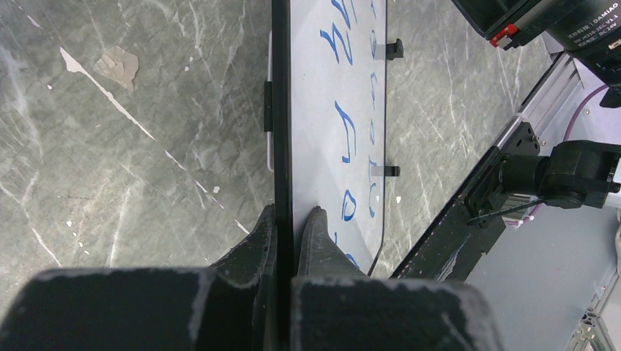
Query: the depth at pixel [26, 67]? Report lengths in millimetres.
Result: 250 millimetres
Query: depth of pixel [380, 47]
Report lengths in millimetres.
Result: 309 millimetres
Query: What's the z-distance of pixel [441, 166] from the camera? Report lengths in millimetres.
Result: 467 millimetres
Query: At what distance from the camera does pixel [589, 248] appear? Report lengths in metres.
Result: 0.690 metres
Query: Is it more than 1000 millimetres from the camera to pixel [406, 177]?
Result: no
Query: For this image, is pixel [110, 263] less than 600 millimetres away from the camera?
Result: yes
